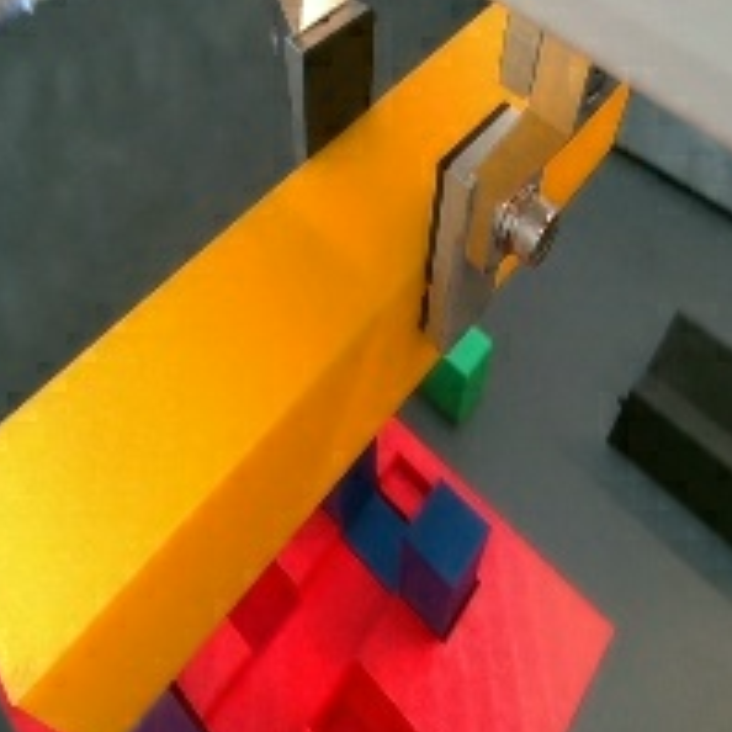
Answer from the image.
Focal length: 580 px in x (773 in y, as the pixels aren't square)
The depth of the spot at pixel (x=438, y=393) is 42 cm.
Comparing the spot at pixel (x=526, y=519) with the spot at pixel (x=341, y=268), the nearer to the camera is the spot at pixel (x=341, y=268).
Taking depth into account, the spot at pixel (x=404, y=27) and the spot at pixel (x=38, y=316) are 39 cm apart.
Between the spot at pixel (x=404, y=27) and the spot at pixel (x=493, y=715), the one that lies farther from the camera is the spot at pixel (x=404, y=27).
The distance between the camera and the spot at pixel (x=38, y=316) comes out to 39 cm.
